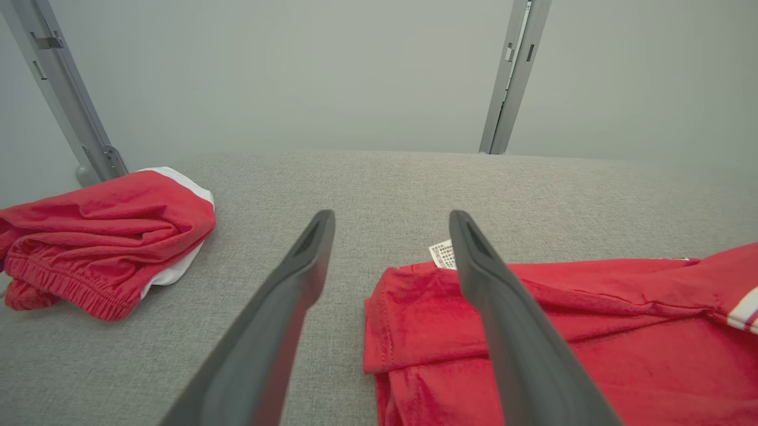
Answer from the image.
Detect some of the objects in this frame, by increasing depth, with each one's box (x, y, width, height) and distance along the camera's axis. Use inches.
- red jacket: [364, 243, 394, 183]; 7.4 in
- red jacket: [0, 171, 215, 150]; 7.5 in

